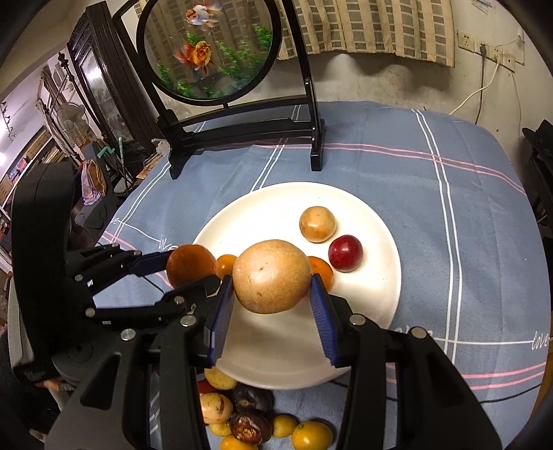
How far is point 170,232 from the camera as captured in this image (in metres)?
0.337

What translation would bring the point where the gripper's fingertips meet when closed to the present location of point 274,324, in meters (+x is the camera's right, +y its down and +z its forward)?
(0.000, 0.070, 0.085)

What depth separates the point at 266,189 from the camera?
0.302 metres

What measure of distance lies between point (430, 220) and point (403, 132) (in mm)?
211

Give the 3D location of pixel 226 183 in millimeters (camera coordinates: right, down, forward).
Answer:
(-87, -80, 383)

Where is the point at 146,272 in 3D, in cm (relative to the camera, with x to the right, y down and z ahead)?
(-11.0, 4.0, 15.6)

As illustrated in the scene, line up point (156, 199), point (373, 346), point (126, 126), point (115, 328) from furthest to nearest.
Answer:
point (126, 126)
point (156, 199)
point (115, 328)
point (373, 346)

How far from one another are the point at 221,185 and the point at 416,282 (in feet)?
1.152

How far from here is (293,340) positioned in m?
0.199

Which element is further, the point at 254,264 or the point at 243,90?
the point at 243,90

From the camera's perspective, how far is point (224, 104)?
0.362m

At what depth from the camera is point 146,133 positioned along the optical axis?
1.225 m

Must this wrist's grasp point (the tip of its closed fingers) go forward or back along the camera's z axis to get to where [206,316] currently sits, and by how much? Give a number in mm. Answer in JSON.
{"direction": "back", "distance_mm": 48}

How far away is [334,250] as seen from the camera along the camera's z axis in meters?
0.216

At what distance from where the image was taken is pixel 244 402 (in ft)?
0.516

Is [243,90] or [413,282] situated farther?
[243,90]

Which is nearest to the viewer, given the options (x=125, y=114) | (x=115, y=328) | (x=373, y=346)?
(x=373, y=346)

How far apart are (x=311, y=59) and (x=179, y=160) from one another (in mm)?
750

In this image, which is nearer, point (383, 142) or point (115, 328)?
point (115, 328)

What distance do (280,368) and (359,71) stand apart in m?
1.038

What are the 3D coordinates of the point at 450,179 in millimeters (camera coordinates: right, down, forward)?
(277, -73, 242)

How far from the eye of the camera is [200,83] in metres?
0.328

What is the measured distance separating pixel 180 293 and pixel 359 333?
115mm

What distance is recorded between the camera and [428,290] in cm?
18.3

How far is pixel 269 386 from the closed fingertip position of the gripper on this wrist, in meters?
0.108

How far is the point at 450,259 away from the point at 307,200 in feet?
0.682

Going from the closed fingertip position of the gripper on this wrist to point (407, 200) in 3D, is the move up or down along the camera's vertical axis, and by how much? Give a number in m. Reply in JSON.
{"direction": "up", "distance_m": 0.072}
